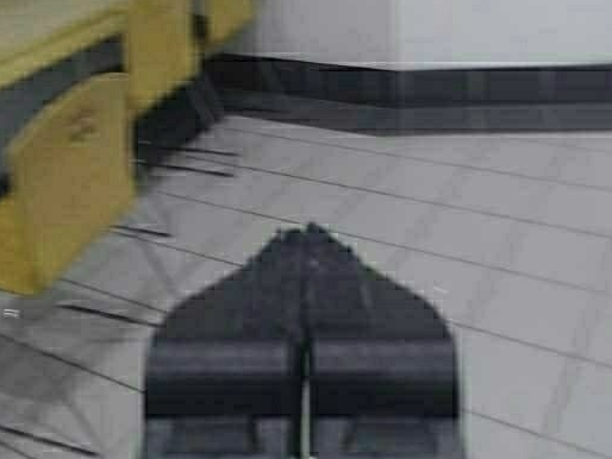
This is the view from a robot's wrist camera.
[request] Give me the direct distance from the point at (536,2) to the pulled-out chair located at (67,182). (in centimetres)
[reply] 193.7cm
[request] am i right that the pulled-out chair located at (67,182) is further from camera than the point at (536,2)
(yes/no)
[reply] No
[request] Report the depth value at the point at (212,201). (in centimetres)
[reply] Around 262.6cm.
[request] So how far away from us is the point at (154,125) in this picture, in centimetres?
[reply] 310.8cm, roughly.
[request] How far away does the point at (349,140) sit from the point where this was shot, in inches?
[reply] The camera is 114.3in from the point at (349,140).
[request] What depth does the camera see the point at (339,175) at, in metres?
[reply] Close to 2.683m.
